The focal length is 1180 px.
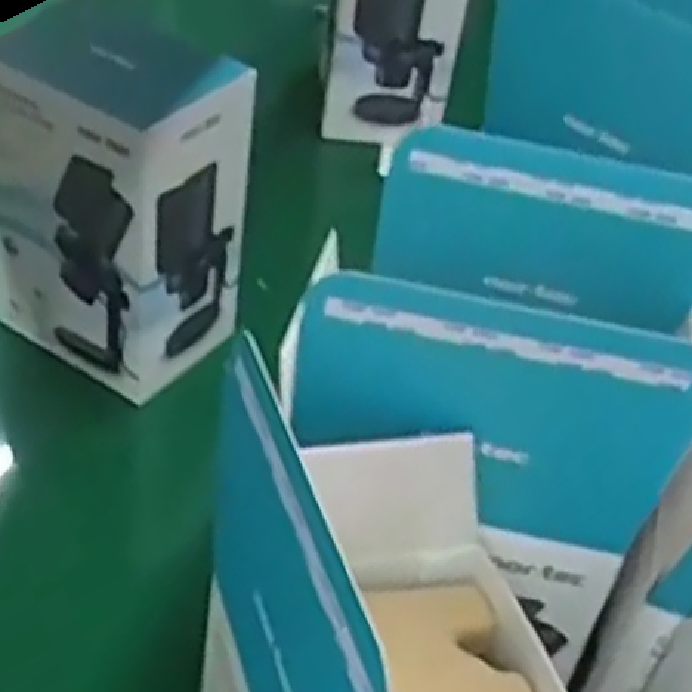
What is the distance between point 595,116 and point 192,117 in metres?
0.252

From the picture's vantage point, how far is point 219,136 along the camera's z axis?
780 millimetres

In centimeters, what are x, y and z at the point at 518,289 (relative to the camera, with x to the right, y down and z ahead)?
(7.8, -2.6, 54.0)

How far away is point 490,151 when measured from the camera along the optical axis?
19.08 inches

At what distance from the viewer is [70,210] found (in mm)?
782

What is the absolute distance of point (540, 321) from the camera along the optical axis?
0.397 meters

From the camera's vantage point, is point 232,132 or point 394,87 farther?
point 394,87

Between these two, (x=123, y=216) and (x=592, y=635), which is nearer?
(x=592, y=635)

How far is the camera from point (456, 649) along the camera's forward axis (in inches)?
18.43

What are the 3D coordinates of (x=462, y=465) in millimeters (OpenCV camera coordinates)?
(45, 46, 454)

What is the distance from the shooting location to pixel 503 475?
46.7 centimetres

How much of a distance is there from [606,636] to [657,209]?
0.190 metres

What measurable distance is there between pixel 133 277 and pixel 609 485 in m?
0.418

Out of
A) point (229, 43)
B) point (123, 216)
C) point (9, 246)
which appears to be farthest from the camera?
point (229, 43)

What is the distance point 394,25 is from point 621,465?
2.345 ft

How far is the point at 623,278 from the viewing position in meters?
0.525

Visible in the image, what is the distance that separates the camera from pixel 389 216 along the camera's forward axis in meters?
0.523

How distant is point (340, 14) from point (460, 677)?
757 mm

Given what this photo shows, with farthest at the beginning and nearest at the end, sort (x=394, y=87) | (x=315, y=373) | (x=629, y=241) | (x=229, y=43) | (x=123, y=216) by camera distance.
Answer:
(x=229, y=43) > (x=394, y=87) > (x=123, y=216) > (x=629, y=241) > (x=315, y=373)

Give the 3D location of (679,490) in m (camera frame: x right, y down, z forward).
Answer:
(0.136, 0.059, 0.485)

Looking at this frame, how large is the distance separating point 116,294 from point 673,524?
44.2 cm

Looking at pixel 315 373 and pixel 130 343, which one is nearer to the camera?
pixel 315 373

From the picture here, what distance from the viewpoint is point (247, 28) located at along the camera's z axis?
6.326 ft
